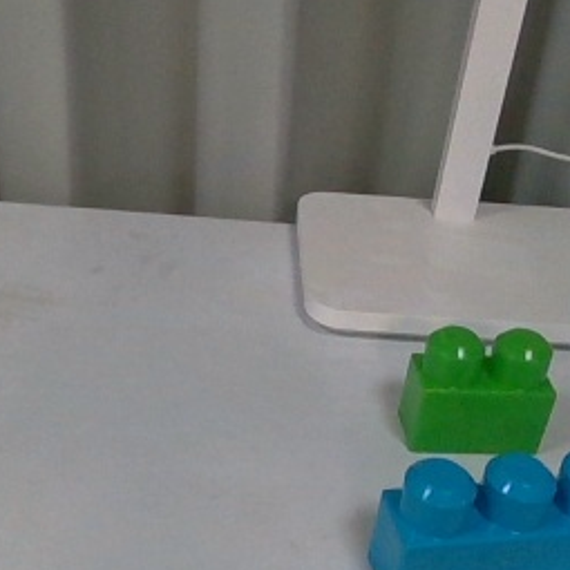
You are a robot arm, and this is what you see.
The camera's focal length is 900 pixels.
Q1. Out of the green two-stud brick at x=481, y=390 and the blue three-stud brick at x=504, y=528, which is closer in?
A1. The blue three-stud brick.

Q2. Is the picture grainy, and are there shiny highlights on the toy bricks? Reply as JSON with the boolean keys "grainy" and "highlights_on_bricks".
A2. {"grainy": true, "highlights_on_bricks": true}

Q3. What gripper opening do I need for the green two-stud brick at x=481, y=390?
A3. 0.067 m.

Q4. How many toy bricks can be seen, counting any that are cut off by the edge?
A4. There are two toy bricks in view.

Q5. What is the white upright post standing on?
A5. It stands on a flat white base with rounded corners.

